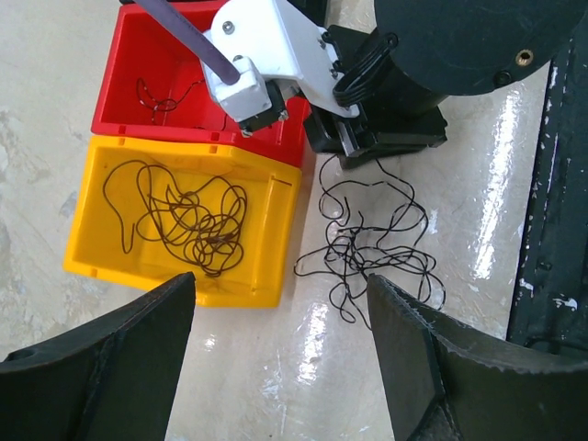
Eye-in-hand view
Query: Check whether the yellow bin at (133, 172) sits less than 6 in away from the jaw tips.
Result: No
